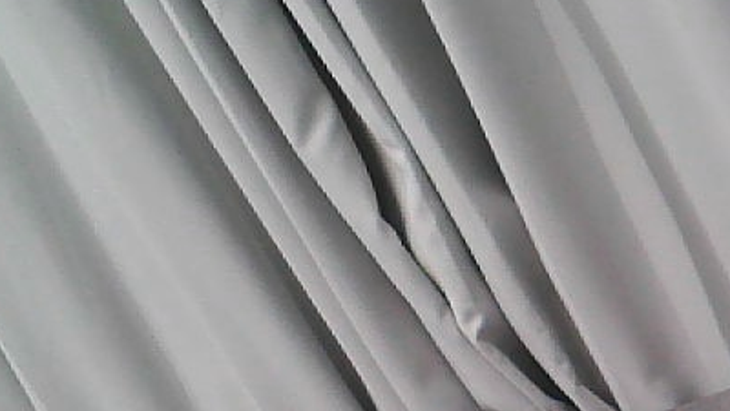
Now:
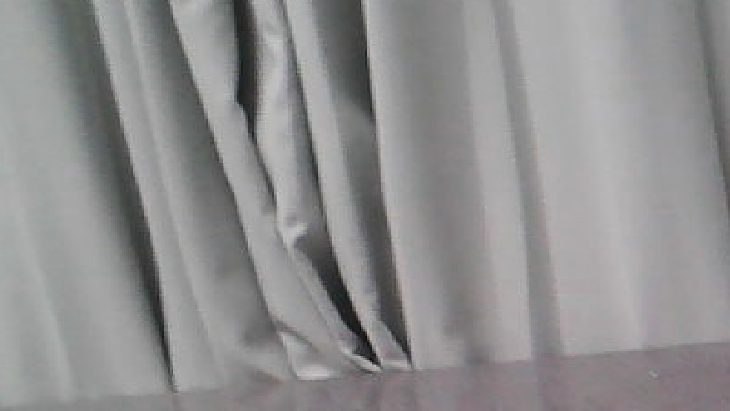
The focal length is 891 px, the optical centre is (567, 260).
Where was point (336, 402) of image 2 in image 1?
out of view
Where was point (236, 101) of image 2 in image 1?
[382, 219]
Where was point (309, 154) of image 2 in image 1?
[464, 249]
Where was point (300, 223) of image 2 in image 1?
[476, 316]
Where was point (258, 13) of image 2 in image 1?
[376, 135]
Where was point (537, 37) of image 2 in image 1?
[646, 62]
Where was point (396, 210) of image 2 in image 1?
[562, 278]
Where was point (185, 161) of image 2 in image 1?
[357, 289]
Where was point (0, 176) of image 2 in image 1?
[207, 345]
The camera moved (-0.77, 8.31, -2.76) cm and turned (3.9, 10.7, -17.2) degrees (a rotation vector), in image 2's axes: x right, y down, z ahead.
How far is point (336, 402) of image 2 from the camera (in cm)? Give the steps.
In image 1: out of view, so can't triangulate
Estimated depth ≈ 72.4 cm
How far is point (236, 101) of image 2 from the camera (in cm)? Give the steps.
In image 1: (382, 219)
Lens distortion: small
Corrected for the turn = (382, 219) rotated by (-3.9, -10.7, 17.2) degrees = (215, 197)
Disparity in y = 197 - 101 = 96 px
Pixels from centre = 197 - 260 = -63 px
Depth = (focal length * move down - pixels from centre * move ahead) / disparity = (891 * 8.31 - (-63) * (-2.76)) / 96 = (7404.21 - 173.88) / 96 = 7230.33 / 96 = 75.3 cm
